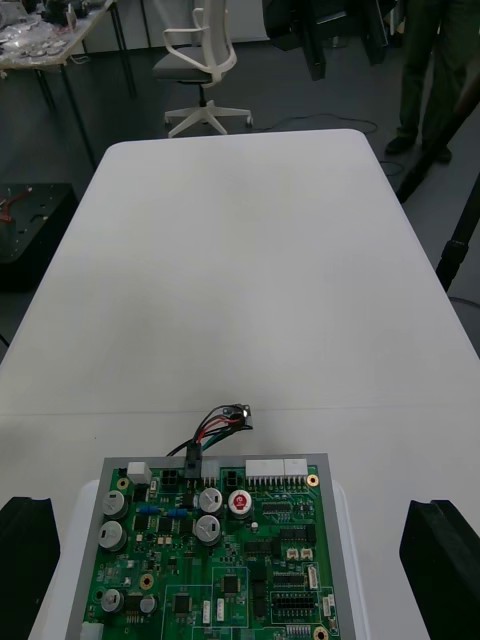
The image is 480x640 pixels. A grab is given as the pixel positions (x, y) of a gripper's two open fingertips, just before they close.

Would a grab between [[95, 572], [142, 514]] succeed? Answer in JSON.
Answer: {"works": true}

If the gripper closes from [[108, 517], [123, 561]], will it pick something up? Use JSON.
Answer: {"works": false, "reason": "blocked"}

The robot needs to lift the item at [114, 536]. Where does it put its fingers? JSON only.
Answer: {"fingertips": [[94, 533], [136, 542]]}

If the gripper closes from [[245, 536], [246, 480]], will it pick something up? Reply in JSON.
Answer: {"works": true}

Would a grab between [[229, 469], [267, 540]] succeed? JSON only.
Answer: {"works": true}

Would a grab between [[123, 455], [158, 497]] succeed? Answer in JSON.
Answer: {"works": true}

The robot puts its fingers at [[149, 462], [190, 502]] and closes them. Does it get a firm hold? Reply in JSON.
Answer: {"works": false, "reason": "slips"}

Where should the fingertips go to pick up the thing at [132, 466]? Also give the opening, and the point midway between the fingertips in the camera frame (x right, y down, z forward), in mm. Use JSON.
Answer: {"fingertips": [[121, 465], [162, 484]], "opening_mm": 40, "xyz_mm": [-76, 126, 322]}

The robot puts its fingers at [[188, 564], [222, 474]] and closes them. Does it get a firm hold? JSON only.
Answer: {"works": true}

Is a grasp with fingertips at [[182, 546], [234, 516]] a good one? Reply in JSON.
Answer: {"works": false, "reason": "blocked"}

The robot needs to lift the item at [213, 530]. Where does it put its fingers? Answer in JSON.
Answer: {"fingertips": [[207, 555], [211, 484]]}

